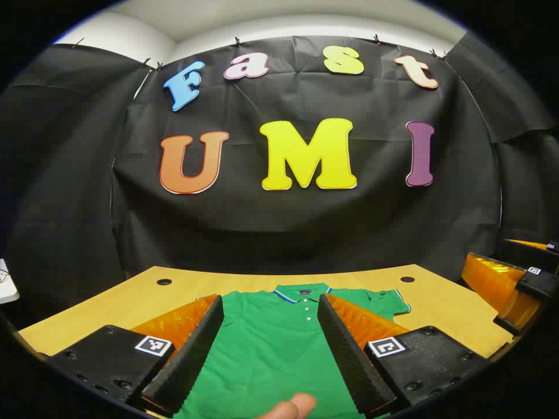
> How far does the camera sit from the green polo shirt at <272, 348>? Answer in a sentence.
The green polo shirt at <272, 348> is at a depth of 24.2 cm.
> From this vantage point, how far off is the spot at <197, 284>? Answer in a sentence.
The distance between the lens and the spot at <197, 284> is 48.5 cm.
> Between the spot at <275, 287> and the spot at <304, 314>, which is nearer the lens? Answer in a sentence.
In this photo, of the spot at <304, 314> and the spot at <275, 287>, the one closer to the camera is the spot at <304, 314>.
